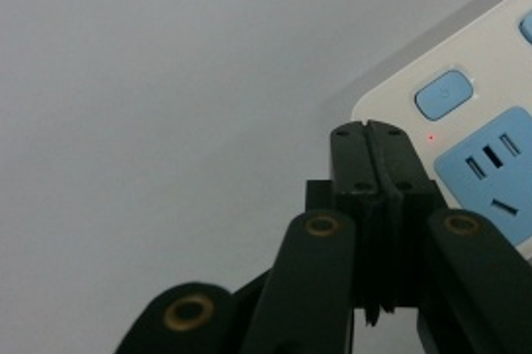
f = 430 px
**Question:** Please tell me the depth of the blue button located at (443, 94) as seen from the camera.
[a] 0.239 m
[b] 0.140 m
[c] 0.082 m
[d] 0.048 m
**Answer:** b

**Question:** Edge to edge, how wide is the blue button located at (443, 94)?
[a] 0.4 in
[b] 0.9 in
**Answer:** a

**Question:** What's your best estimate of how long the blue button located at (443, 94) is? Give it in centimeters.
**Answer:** 1.9 cm

